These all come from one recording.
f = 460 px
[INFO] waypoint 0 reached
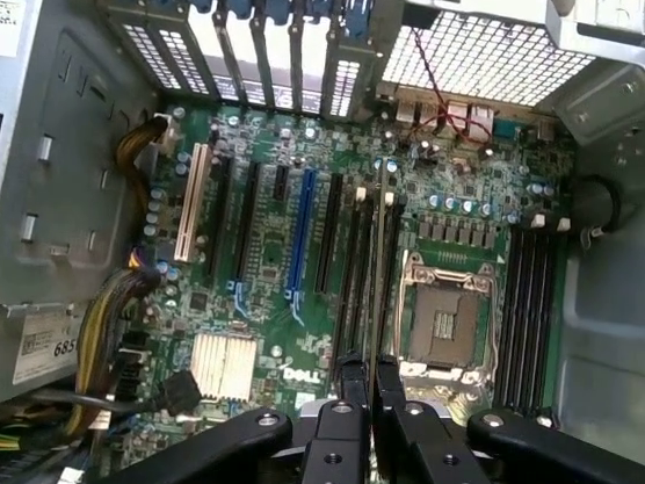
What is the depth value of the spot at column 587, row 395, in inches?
12.0 in
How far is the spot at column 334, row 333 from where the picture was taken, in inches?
13.1 in
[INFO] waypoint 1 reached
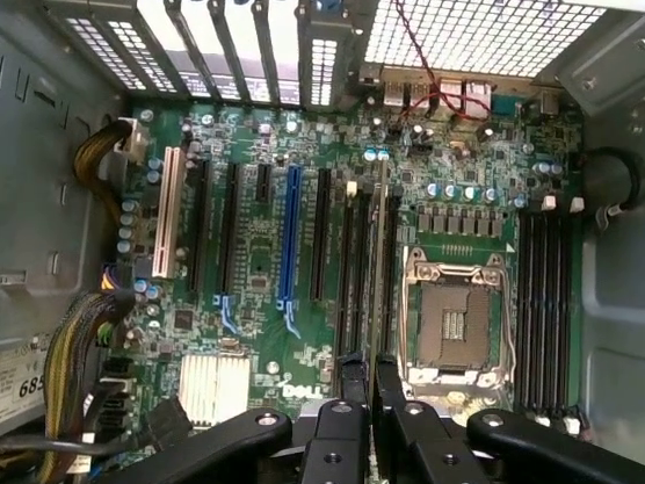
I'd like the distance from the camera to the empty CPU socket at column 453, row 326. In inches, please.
12.1 in
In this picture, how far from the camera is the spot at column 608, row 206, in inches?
11.6 in
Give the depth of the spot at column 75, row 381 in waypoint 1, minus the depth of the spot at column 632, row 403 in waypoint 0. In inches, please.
-1.5 in
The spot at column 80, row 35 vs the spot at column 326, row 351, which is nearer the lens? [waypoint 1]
the spot at column 80, row 35
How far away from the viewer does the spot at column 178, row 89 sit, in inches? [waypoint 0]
13.2 in
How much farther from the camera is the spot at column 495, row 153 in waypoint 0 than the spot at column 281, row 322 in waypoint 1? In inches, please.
1.9 in
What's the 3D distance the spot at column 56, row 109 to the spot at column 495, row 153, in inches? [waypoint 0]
11.7 in
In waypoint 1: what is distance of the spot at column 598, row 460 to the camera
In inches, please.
3.3 in
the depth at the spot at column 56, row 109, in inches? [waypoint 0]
8.7 in
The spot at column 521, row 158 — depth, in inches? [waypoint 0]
14.0 in
